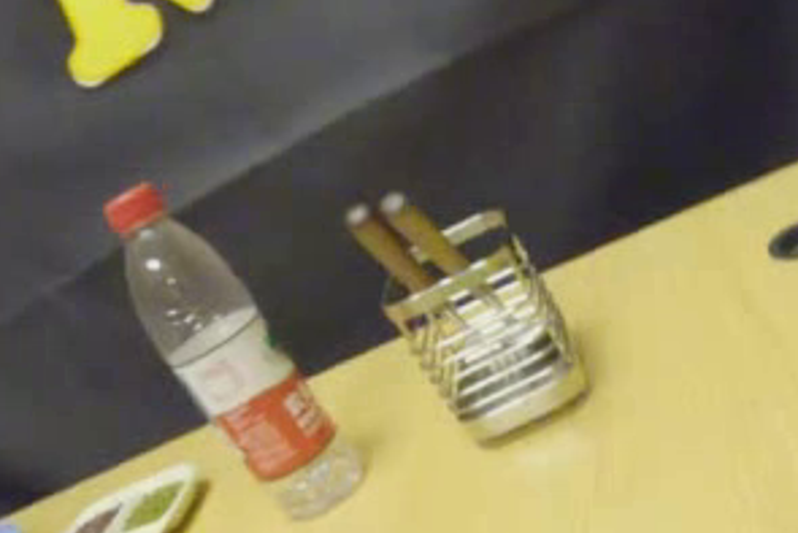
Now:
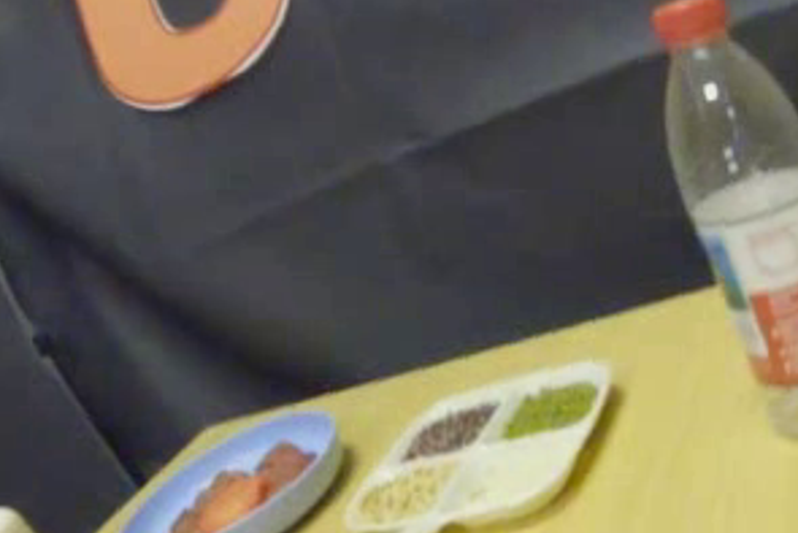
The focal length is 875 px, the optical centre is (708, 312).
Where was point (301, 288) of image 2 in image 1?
[4, 407]
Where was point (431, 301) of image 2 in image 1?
[103, 409]
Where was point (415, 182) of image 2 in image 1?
[69, 307]
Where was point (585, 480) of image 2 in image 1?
out of view
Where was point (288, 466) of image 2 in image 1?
out of view
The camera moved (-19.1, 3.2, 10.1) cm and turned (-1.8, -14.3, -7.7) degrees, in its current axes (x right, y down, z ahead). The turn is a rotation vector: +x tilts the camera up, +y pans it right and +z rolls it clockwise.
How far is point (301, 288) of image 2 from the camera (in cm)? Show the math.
Same point in image 1: (4, 407)
Lens distortion: too large to triangulate
Depth by eye ≈ 84.8 cm
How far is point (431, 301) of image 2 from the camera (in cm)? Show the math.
Same point in image 1: (103, 409)
Lens distortion: too large to triangulate
Depth by eye ≈ 84.6 cm
